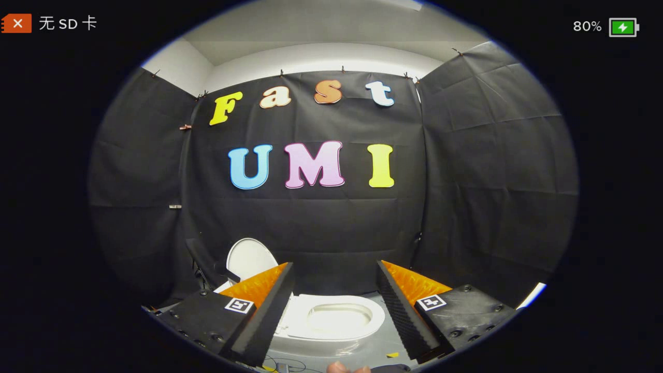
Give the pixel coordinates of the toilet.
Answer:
[331,321]

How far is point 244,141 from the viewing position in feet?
3.266

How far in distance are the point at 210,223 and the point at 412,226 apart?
1434mm

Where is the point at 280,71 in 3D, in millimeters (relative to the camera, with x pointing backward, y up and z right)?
(-1023, 1202, -471)

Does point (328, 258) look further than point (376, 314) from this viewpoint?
Yes

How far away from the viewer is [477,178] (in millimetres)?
677

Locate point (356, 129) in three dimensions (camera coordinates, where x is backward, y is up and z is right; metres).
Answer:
(-1.031, 0.476, 0.135)

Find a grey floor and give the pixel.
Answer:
[378, 347]

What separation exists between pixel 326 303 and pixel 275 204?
0.714 m

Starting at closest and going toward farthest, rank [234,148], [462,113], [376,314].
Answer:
[376,314]
[462,113]
[234,148]

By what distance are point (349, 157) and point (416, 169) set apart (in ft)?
1.507

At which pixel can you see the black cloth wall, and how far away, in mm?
(311, 233), 1015 mm

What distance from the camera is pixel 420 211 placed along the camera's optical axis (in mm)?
1052

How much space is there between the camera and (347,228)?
40.35 inches

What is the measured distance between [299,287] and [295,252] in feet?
1.104

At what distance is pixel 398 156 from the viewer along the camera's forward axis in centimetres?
103.4

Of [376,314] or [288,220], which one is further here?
[288,220]

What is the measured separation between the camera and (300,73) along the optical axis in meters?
1.013

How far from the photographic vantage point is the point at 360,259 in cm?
103.1

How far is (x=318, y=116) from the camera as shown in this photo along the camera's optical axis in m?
1.022
